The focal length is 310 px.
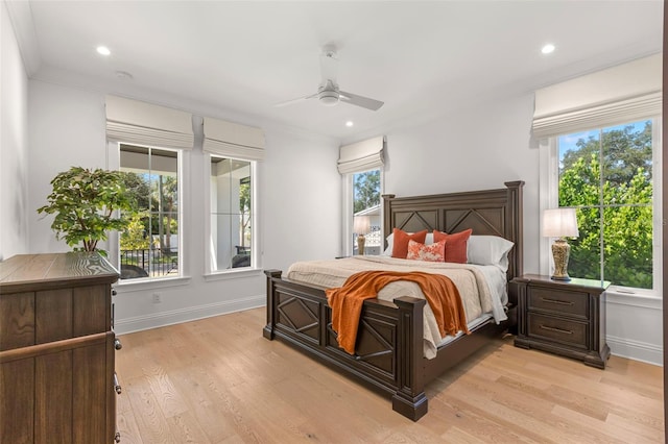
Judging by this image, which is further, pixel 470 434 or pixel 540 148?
pixel 540 148

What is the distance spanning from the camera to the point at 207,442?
71.0 inches

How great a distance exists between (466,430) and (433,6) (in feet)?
9.60

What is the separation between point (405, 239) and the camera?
405cm

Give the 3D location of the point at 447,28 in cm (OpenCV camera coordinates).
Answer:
(95, -162, 260)

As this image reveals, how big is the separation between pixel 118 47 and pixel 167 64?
1.38 ft

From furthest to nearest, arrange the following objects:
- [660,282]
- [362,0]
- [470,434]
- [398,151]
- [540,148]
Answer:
[398,151]
[540,148]
[660,282]
[362,0]
[470,434]

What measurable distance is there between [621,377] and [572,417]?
938mm

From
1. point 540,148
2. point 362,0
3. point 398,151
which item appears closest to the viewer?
point 362,0

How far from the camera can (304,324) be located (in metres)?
2.98

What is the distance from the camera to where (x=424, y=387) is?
7.38 feet

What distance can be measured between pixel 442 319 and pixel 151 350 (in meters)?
2.78

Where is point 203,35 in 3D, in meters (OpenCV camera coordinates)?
(-1.14, -1.62, 2.70)

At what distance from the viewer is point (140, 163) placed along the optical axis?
12.6 feet

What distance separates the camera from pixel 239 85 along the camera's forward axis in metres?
3.67

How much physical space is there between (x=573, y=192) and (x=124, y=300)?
5.15 meters

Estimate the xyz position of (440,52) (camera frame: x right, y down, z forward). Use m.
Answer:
(1.01, -1.61, 2.95)

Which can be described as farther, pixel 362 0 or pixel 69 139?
pixel 69 139

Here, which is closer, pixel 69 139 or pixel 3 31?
pixel 3 31

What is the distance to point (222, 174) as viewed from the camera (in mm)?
4508

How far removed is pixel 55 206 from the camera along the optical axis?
271 cm

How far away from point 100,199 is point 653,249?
5.10 m

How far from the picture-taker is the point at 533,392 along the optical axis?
227 centimetres
